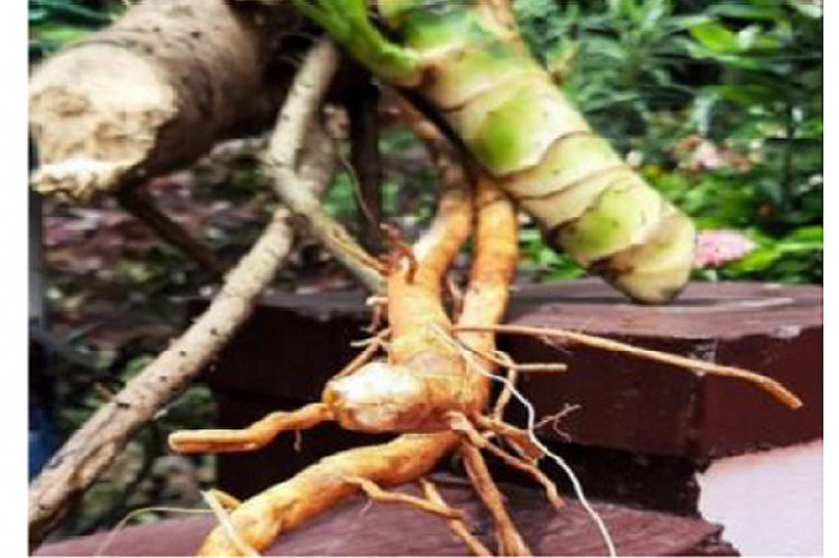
how big is the plant root at pixel (649, 356) lengthwise
Measure in cm. Leave out the unit. Answer: 14.1
What distance separates the cut wood end from the camera in cm? Leave out the unit. Answer: 82.5
